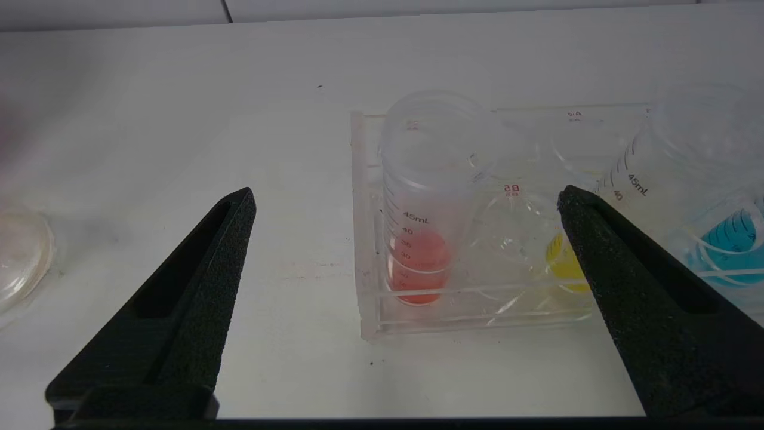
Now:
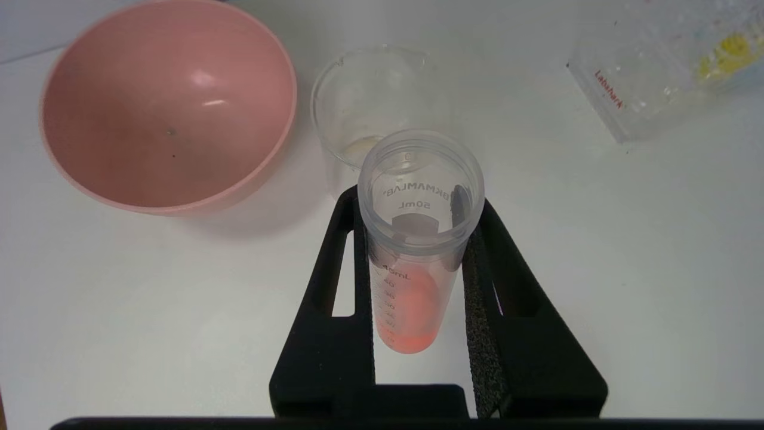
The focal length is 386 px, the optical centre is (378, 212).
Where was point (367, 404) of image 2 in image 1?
on the gripper
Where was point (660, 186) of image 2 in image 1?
out of view
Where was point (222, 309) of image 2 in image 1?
out of view
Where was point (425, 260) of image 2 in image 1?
moved
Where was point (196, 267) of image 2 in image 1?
out of view
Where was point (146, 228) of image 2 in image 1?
out of view
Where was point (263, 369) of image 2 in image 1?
out of view
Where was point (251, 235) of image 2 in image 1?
out of view
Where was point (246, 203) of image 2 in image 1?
out of view
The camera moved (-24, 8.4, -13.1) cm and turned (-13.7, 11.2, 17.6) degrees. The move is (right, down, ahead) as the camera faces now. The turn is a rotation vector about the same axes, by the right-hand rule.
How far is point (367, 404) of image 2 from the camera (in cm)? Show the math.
In image 1: it moves with the camera, so can't triangulate
Depth by eye ~ 6.1 cm
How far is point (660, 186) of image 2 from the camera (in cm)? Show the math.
In image 1: out of view, so can't triangulate
Depth by eye ~ 32.4 cm
